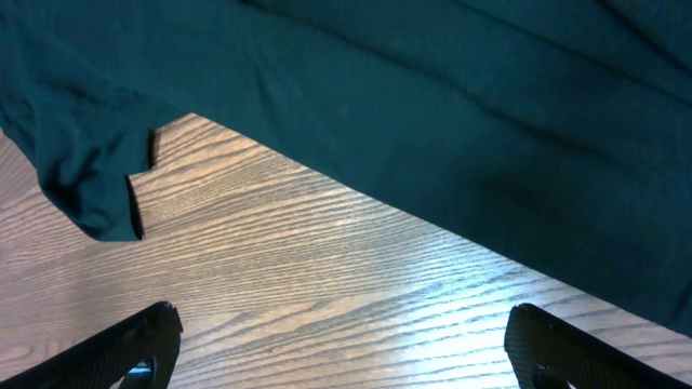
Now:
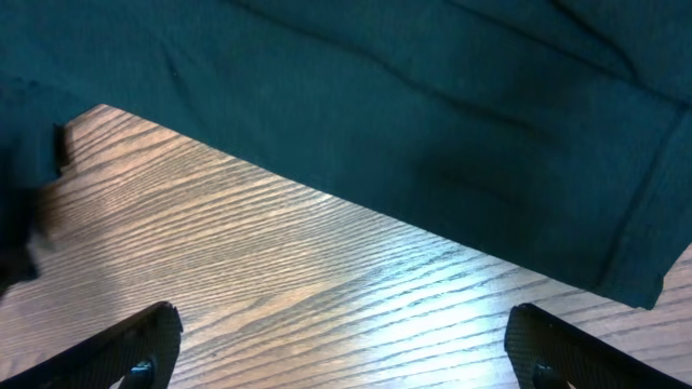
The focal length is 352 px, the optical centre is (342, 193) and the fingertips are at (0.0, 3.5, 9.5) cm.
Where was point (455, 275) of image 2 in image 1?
[516, 295]
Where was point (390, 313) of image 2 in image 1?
[447, 328]
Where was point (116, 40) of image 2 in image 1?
[215, 60]
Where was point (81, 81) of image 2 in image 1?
[180, 93]
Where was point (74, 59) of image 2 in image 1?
[175, 74]
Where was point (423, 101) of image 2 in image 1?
[499, 126]
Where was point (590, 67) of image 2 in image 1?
[678, 101]
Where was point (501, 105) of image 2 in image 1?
[579, 134]
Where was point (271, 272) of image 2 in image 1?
[333, 278]
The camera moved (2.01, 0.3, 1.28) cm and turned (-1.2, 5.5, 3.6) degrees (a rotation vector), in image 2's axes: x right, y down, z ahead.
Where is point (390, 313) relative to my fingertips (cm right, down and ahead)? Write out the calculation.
Match in image 1: (447, 328)
Lens distortion: small
With the camera's turn undone = (447, 328) rotated by (1.2, -5.5, -3.6) degrees = (418, 311)
Disparity in x = 418 - 390 = 28 px
Pixels from centre = 418 - 342 = 76 px
Depth = (focal length × move right - pixels from centre × move ahead) / disparity = (352 × 2.01 - 76 × 1.28) / 28 = (707.52 - 97.28) / 28 = 610.24 / 28 = 21.8 cm
Right of the camera = (x - centre x) × depth / focal length = (390 - 342) × 21.8 / 352 = 3.0 cm
Down from the camera = (y - centre y) × depth / focal length = (313 - 193) × 21.8 / 352 = 7.4 cm
Offset = (right, down, depth) - fingertips = (3.0, 7.4, 21.8) - (0.0, 3.5, 9.5) = (3.0, 3.9, 12.3) cm
Would the fingertips close on that exact spot? no
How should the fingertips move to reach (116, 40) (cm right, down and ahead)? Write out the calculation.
Match in image 1: (215, 60)
Lens distortion: small
With the camera's turn undone = (215, 60) rotated by (1.2, -5.5, -3.6) degrees = (165, 55)
Disparity in x = 165 - 116 = 49 px
Pixels from centre = 165 - 342 = -177 px
Depth = (focal length × move right - pixels from centre × move ahead) / disparity = (352 × 2.01 - (-177) × 1.28) / 49 = (707.52 - (-226.56)) / 49 = 934.08 / 49 = 19.1 cm
Right of the camera ≈ -12.5 cm
Down from the camera ≈ -8.4 cm
Offset = (right, down, depth) - fingertips = (-12.5, -8.4, 19.1) - (0.0, 3.5, 9.5) = (-12.5, -11.9, 9.6) cm
Would the fingertips close on that exact spot? no
